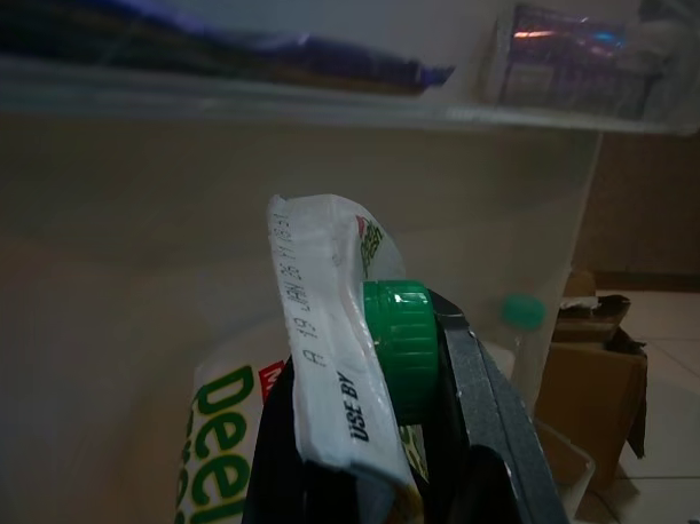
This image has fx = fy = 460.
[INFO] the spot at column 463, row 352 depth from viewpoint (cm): 7.5
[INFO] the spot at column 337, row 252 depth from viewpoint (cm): 8.7
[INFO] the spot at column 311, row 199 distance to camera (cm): 10.4
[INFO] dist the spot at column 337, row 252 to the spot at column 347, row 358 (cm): 2.5
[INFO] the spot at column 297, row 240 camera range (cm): 8.6
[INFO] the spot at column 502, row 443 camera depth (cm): 6.4
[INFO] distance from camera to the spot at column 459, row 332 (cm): 8.0
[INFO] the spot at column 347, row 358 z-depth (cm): 6.8
